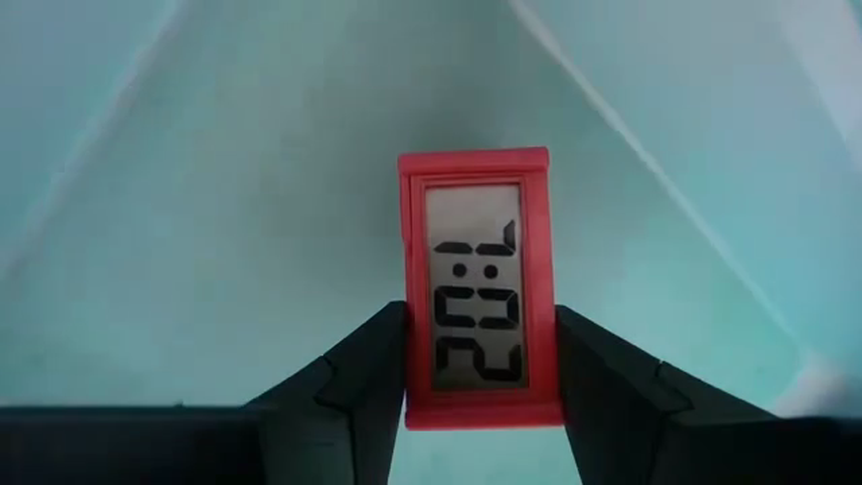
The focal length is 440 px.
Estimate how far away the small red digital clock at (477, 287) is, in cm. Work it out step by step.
True size ≈ 5.8 cm
Opposite edges: (471, 151), (484, 427)
Size in pixels = √((484 - 471)² + (427 - 151)²) = 276 px
Distance from the camera = focal length · true size / size in pixels = 440 · 5.8 / 276 = 9.2 cm
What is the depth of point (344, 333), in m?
0.13
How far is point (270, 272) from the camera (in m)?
0.12
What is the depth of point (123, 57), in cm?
9.3
